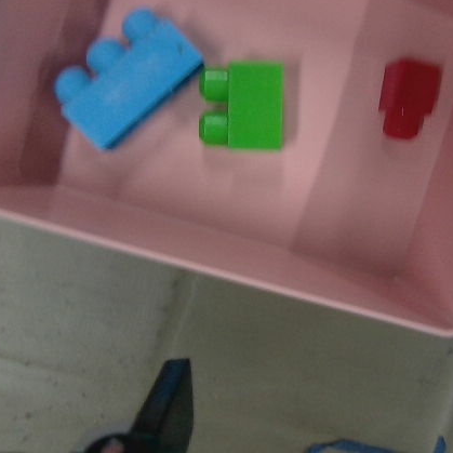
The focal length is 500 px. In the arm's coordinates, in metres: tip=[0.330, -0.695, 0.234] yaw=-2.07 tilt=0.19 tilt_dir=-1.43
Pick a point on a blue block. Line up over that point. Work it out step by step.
Blue block: at (138, 75)
Where the gripper would land: (273, 293)
Offset right in the image ≈ -0.080 m
Offset up in the image ≈ 0.141 m
Image right, in the arm's axes = (cos(yaw), sin(yaw)) = (cos(-2.07), sin(-2.07)) = (-0.479, -0.878)
Image up, in the arm's axes = (-sin(yaw), cos(yaw)) = (0.878, -0.479)
Move = offset right × image right + offset up × image up = -0.080 × (-0.479, -0.878) + 0.141 × (0.878, -0.479) = (0.162, 0.003) m
Goal = tip + move = (0.330, -0.695) + (0.162, 0.003) = (0.492, -0.692) m
Distance to move = √(0.162² + 0.003²) = 0.162 m
Lined up before moving (within 0.02 m)? 0.162 ≥ 0.02, so no
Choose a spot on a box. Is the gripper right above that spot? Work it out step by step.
Box: at (357, 221)
Where the gripper would land: (273, 293)
Offset right in the image ≈ 0.080 m
Offset up in the image ≈ 0.035 m
Image right, in the arm's axes = (cos(yaw), sin(yaw)) = (cos(-2.07), sin(-2.07)) = (-0.479, -0.878)
Image up, in the arm's axes = (-sin(yaw), cos(yaw)) = (0.878, -0.479)
Move = offset right × image right + offset up × image up = 0.080 × (-0.479, -0.878) + 0.035 × (0.878, -0.479) = (-0.008, -0.087) m
Goal = tip + move = (0.330, -0.695) + (-0.008, -0.087) = (0.322, -0.782) m
Distance to move = √((-0.008)² + (-0.087)²) = 0.087 m
Lined up (within 0.02 m)? 0.087 ≥ 0.02, so no
